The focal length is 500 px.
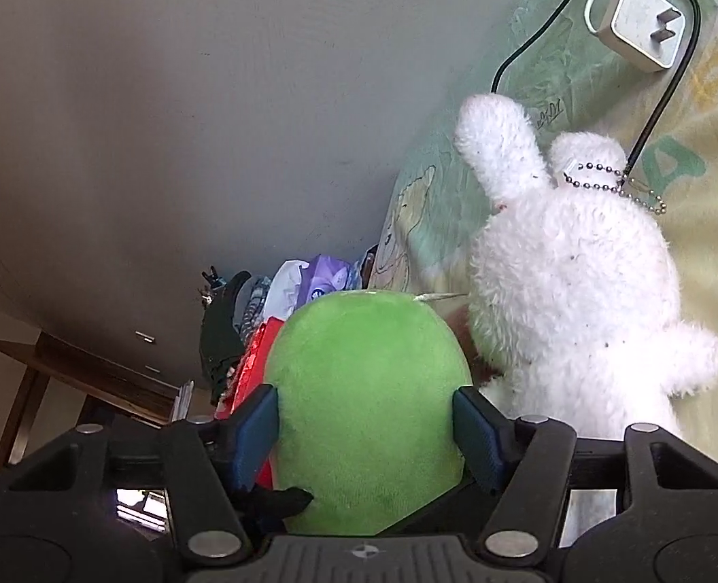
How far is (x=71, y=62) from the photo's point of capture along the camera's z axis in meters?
0.658

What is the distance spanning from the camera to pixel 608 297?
0.134 meters

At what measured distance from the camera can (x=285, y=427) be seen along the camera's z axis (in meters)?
0.132

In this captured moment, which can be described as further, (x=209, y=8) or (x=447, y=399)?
(x=209, y=8)

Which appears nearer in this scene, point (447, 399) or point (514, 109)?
point (447, 399)

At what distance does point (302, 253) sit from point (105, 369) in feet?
6.840

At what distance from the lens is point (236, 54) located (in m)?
0.606

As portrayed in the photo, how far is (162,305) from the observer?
1.513m

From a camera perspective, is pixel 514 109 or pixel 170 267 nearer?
pixel 514 109

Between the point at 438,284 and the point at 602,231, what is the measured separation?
0.274 meters

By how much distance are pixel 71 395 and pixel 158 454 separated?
446.3 centimetres

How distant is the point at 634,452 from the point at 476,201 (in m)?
0.343

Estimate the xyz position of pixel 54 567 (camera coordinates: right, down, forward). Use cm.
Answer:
(-3.7, 3.4, 4.6)

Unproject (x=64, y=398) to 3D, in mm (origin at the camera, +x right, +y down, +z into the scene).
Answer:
(-2442, 909, 3654)

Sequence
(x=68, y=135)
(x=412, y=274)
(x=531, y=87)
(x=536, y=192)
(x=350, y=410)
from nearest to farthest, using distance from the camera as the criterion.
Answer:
(x=350, y=410) < (x=536, y=192) < (x=531, y=87) < (x=412, y=274) < (x=68, y=135)

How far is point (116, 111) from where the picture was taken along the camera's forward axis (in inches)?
29.63

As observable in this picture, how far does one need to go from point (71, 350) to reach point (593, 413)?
2949 millimetres

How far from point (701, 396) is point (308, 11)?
55.9 centimetres

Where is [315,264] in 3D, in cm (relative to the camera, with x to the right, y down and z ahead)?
(-7.4, -4.5, 85.8)

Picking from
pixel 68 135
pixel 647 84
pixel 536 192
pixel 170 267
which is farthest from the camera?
pixel 170 267

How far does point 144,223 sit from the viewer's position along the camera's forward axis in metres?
1.070

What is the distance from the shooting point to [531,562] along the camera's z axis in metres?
0.054

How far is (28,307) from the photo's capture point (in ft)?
6.803
